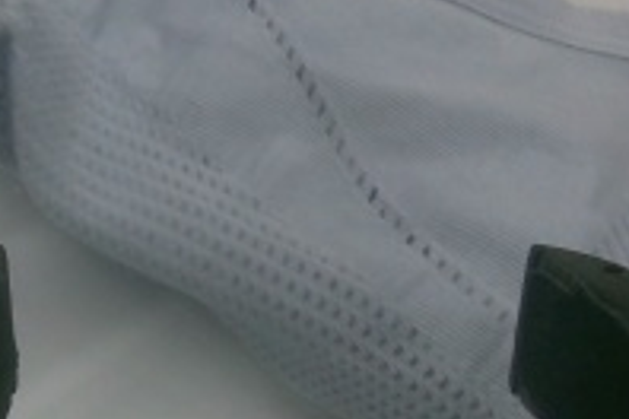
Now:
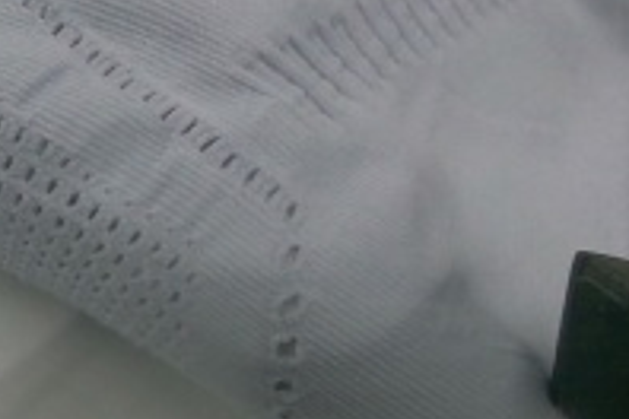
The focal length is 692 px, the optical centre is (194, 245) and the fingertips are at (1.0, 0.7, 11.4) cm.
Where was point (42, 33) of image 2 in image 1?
[398, 241]
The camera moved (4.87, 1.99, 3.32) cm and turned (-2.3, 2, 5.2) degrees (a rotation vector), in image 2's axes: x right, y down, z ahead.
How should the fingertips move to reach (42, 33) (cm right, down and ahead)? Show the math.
Match in image 1: (398, 241)
Lens distortion: small
With the camera's turn undone = (398, 241) rotated by (2.3, -2, -5.2) degrees = (370, 196)
Parallax in x = 370 - 42 = 328 px
Pixels from centre = 370 - 194 = 176 px
Depth = (focal length · move right - pixels from centre · move ahead) / parallax = (692 · 4.87 - 176 · 3.32) / 328 = (3370.04 - 584.32) / 328 = 2785.72 / 328 = 8.5 cm
Right of the camera = (x - centre x) · depth / focal length = (42 - 194) · 8.5 / 692 = -1.9 cm
Down from the camera = (y - centre y) · depth / focal length = (33 - 245) · 8.5 / 692 = -2.6 cm
From the fingertips = (right, down, depth) - fingertips = (-1.9, -2.6, 8.5) - (1.0, 0.7, 11.4) = (-2.9, -3.3, -2.9) cm
Between the fingers? no
